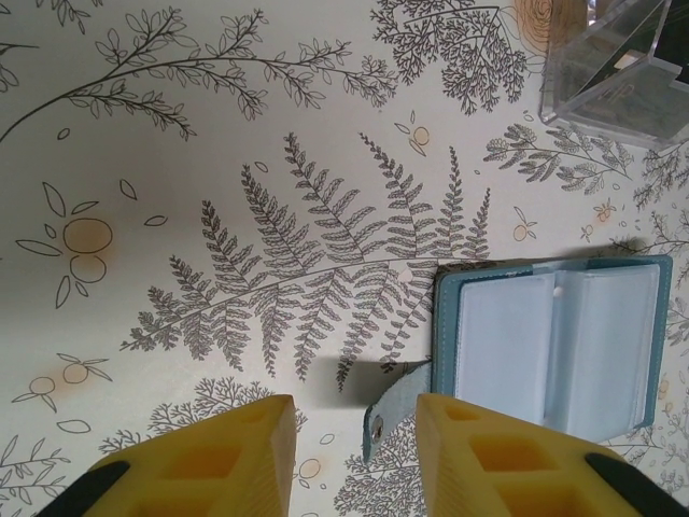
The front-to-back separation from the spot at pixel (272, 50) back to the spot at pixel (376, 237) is 1 inch.
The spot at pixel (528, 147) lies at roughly 8 inches from the camera.
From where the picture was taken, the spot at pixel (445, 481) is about 3 inches away.
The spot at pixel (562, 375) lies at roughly 9 inches from the camera.
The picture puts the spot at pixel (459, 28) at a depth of 7 inches.
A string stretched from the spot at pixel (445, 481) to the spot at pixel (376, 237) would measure 4 inches.
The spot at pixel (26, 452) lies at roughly 5 inches from the camera.
